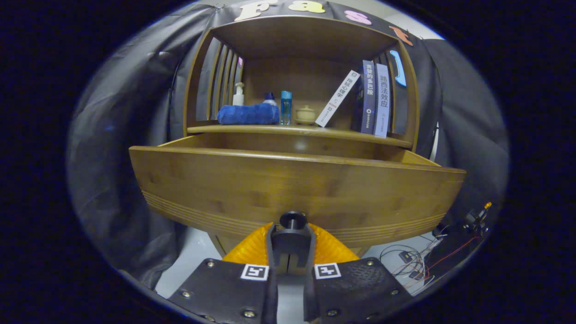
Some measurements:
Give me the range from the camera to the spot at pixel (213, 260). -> Depth: 0.061m.
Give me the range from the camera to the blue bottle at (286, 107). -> Depth: 0.522m.
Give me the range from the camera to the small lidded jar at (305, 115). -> Depth: 0.502m.
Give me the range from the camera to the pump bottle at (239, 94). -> Depth: 0.499m.
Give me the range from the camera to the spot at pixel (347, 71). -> Depth: 0.520m.
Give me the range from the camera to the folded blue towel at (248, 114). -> Depth: 0.370m.
